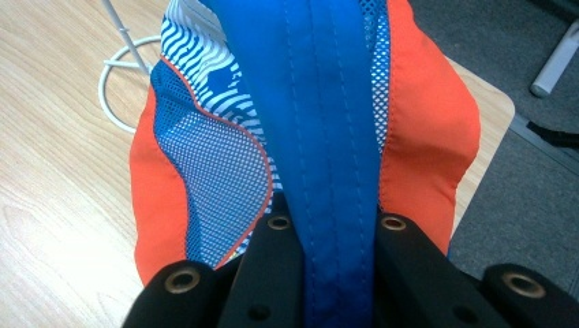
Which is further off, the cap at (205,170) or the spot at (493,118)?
That's the spot at (493,118).
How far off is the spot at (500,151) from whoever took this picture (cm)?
Roughly 107.2 centimetres.
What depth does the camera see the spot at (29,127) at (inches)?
I'd say 12.4 inches.
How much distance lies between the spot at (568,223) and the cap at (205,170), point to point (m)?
Best guess: 1.337 metres.
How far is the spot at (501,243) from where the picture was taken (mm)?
Maybe 956 millimetres.
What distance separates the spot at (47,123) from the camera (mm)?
Roughly 318 millimetres.
